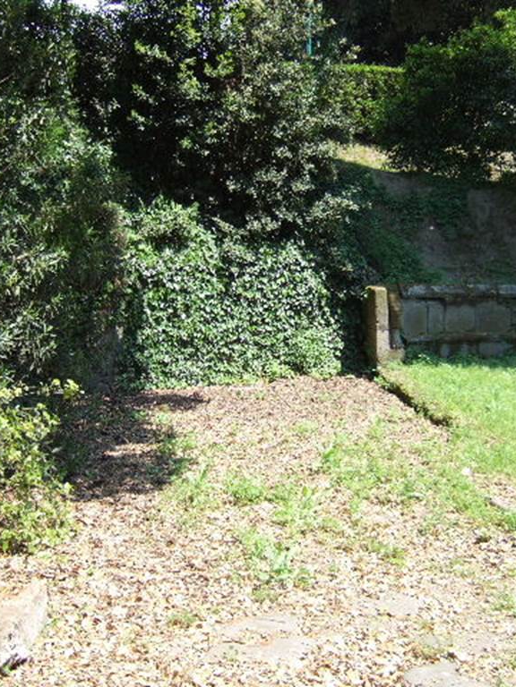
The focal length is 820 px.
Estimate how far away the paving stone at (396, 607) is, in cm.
462.9
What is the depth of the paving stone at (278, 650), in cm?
405.9
